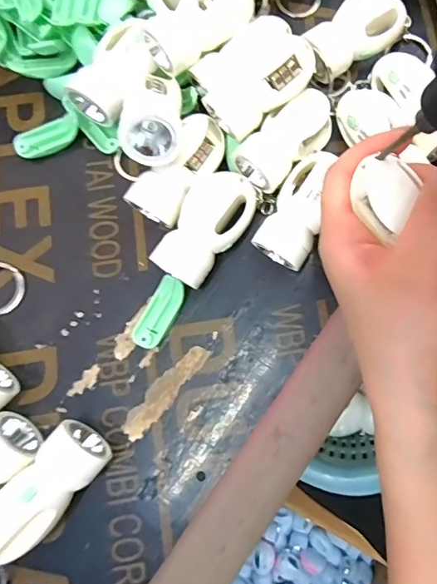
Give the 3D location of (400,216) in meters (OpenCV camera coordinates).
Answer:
(0.081, -0.033, 0.195)

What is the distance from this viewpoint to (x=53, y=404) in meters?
0.284

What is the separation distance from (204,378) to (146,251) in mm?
80

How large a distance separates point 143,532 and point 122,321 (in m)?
0.109

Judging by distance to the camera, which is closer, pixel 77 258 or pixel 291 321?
pixel 291 321

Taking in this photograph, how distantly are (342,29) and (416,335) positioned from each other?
0.611 ft

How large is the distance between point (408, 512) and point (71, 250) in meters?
0.228

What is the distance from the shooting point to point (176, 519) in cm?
26.5

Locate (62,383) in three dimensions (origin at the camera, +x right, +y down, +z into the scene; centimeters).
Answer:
(-8.1, 4.8, 28.6)

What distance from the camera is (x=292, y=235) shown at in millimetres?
243

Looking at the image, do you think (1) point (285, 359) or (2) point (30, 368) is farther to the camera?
(2) point (30, 368)

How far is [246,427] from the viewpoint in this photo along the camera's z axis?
0.263 m

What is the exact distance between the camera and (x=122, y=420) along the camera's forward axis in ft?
0.906

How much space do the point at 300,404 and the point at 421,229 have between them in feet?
0.375

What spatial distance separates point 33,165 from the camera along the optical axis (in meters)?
0.305

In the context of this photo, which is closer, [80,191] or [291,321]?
[291,321]

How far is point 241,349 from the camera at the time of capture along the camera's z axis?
0.881ft

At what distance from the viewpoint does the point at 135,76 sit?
26.8cm

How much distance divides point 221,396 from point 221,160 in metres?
0.131

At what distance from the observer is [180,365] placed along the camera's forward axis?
0.274 m

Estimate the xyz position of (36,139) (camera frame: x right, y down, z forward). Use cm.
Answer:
(-10.5, -9.3, 30.1)
